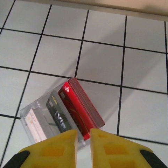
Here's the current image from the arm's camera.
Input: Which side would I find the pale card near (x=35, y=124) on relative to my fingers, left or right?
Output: left
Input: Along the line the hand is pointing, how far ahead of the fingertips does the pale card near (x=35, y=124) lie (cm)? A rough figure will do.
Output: 11 cm
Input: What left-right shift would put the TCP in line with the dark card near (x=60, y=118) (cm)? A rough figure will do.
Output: 3 cm to the left
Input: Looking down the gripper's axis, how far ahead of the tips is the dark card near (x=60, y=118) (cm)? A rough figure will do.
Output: 10 cm
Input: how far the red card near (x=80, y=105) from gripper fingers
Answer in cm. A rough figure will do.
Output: 11 cm
